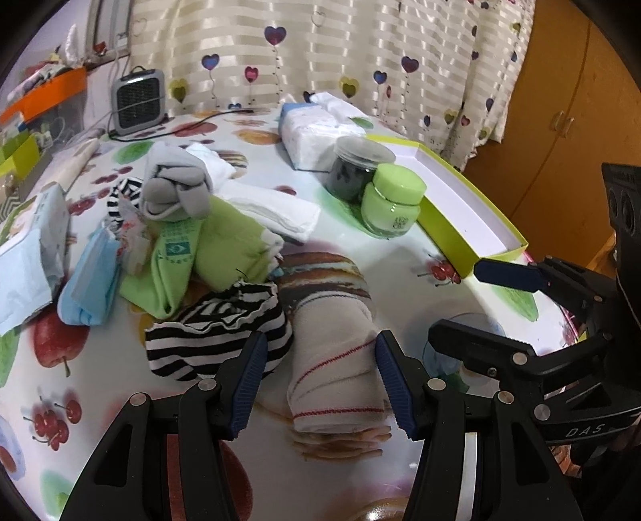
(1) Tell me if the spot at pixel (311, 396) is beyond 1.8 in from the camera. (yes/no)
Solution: Yes.
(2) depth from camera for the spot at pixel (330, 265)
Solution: 204 mm.
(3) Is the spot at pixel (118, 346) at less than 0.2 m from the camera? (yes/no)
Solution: Yes.
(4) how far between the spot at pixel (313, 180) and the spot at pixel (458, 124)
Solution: 944 mm.
